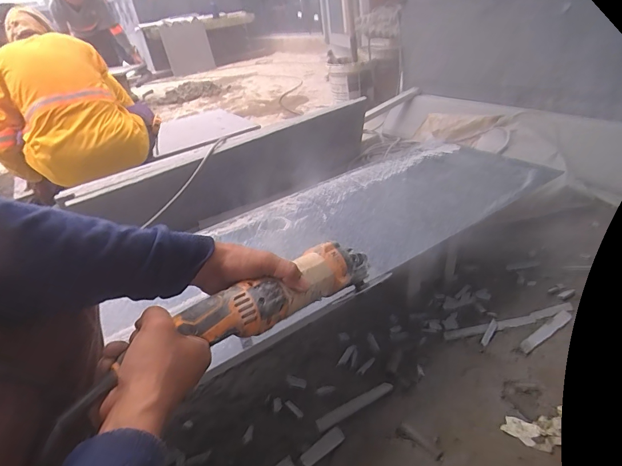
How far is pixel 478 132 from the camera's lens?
1461 mm

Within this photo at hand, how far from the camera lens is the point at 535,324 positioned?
2.494ft

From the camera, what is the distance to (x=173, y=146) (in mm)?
2230

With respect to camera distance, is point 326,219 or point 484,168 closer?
point 326,219

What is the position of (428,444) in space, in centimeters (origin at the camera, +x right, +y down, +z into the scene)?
(18.3, 32.9, 58.6)

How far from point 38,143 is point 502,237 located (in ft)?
4.76

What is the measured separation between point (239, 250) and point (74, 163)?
1100 mm

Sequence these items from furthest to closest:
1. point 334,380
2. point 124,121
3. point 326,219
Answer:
point 124,121
point 326,219
point 334,380

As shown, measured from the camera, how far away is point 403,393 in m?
0.66

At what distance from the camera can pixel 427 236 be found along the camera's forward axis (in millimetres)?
721

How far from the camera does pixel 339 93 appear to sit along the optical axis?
226.9cm

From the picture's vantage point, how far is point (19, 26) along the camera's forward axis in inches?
56.00

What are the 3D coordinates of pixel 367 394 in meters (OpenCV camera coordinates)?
(0.100, 0.286, 0.667)

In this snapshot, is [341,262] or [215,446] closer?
[341,262]

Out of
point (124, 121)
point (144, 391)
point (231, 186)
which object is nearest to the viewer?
point (144, 391)

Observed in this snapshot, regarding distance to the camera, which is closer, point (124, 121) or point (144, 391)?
point (144, 391)

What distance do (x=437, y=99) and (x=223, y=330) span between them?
160.1 centimetres

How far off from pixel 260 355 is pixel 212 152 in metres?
0.66

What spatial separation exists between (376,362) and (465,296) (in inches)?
10.50

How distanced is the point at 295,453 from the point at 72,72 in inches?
61.37

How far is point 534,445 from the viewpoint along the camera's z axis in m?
0.57

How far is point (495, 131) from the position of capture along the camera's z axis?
4.322 feet

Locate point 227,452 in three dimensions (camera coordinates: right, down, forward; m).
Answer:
(-0.137, 0.362, 0.623)
